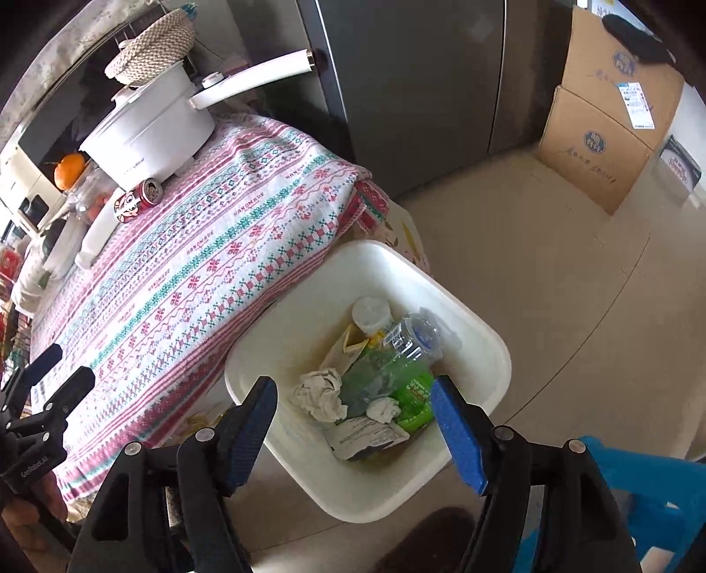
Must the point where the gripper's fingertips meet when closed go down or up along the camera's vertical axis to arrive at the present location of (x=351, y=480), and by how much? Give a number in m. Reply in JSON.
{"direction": "down", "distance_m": 0.162}

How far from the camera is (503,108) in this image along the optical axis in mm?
476

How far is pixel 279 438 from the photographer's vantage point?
0.777 feet

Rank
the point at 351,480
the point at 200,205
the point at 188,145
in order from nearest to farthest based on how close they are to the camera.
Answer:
the point at 351,480, the point at 200,205, the point at 188,145

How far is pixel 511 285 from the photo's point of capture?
518 millimetres

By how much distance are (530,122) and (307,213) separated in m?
0.851

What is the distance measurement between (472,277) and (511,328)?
5.33 inches

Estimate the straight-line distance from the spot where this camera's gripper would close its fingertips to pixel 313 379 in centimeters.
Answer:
21.4

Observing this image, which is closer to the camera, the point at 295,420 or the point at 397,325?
the point at 397,325

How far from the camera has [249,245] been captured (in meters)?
0.246

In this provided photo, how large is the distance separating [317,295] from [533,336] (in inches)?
17.55

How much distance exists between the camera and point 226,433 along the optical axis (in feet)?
0.240

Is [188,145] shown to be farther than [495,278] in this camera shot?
No

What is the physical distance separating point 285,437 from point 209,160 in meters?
0.417

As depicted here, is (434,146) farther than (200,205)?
Yes

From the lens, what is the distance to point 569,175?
0.581 m

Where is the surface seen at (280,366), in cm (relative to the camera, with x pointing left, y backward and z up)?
(9.6, -33.6, -7.3)

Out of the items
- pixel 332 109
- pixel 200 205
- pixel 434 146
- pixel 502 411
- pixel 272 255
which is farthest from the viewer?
pixel 434 146

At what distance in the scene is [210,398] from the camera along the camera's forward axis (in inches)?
10.69

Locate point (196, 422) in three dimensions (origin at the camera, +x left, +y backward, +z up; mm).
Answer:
(191, -268, -136)

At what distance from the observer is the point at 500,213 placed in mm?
588

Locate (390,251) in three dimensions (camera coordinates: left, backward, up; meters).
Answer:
(-0.038, -0.278, 0.061)

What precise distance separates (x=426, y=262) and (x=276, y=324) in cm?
25.5

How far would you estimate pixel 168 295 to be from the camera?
0.824 ft

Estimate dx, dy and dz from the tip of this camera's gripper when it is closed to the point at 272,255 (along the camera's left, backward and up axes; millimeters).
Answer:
(73, -99, 85)

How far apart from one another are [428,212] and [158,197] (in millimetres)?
577

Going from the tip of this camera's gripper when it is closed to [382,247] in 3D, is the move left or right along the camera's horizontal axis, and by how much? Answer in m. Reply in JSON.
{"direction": "right", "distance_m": 0.028}
